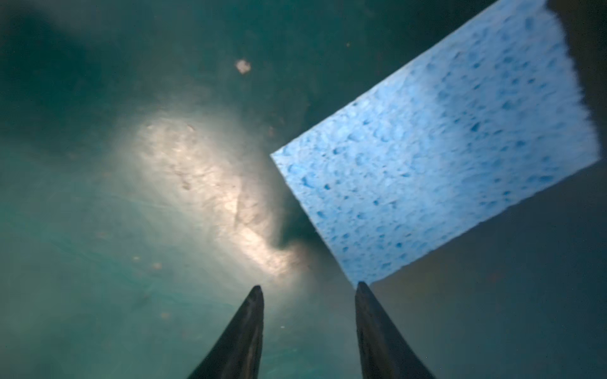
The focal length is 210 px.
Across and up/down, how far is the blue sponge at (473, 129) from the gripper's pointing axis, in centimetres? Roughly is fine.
right by 8 centimeters, then up by 6 centimeters
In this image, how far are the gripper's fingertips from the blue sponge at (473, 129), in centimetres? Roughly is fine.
10 centimeters
